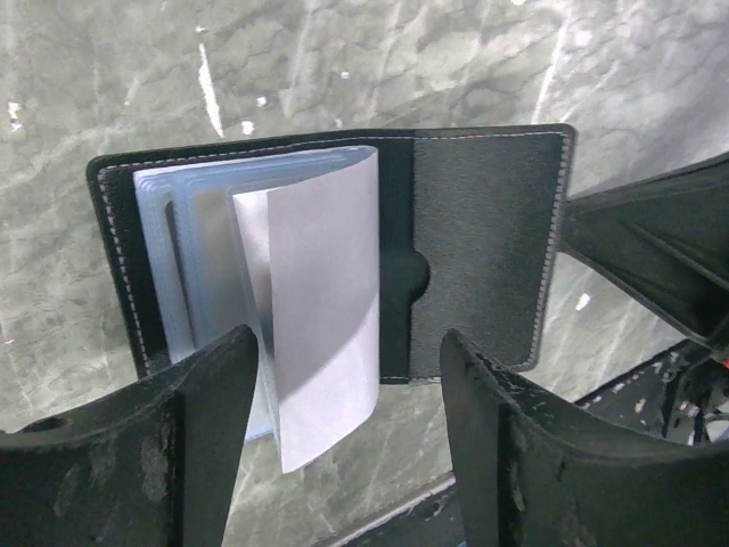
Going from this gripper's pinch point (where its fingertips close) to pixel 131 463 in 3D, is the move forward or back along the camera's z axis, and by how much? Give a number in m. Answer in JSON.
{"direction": "back", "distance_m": 0.079}

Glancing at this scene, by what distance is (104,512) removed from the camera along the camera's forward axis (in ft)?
0.21

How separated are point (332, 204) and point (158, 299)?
0.188 feet

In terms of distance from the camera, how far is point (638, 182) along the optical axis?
201 mm

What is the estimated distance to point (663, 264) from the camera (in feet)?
0.62

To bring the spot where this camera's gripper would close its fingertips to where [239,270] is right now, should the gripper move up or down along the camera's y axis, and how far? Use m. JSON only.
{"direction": "up", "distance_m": 0.019}

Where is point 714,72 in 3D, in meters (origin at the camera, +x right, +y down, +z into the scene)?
(0.180, -0.103, 0.250)

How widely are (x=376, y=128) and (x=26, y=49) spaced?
0.330ft

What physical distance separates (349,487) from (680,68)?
10.11 inches

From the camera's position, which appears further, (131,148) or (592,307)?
(592,307)

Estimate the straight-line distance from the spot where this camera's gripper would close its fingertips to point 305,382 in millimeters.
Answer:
19

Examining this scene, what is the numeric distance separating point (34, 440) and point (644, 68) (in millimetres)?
263

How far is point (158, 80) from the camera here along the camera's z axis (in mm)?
134

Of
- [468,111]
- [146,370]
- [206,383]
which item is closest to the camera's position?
[206,383]

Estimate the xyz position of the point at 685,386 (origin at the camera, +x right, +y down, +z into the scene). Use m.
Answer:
(0.233, 0.082, 0.352)

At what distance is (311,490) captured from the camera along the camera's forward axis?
0.22 metres

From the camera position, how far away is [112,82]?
12.9 cm

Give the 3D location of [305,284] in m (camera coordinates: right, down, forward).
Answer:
(-0.017, 0.003, 0.139)

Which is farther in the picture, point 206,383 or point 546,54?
point 546,54

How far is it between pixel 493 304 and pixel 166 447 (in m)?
0.14

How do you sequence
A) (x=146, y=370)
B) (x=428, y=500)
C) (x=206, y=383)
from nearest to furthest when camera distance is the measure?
(x=206, y=383)
(x=146, y=370)
(x=428, y=500)

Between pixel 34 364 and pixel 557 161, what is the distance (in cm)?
17.9

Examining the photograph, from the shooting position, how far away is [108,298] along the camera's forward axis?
149 millimetres

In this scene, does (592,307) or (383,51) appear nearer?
(383,51)

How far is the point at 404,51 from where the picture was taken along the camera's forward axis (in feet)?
0.54

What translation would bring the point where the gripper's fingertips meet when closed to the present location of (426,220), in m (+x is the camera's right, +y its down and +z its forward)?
(0.027, -0.037, 0.024)

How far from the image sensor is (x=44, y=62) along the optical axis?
0.12 metres
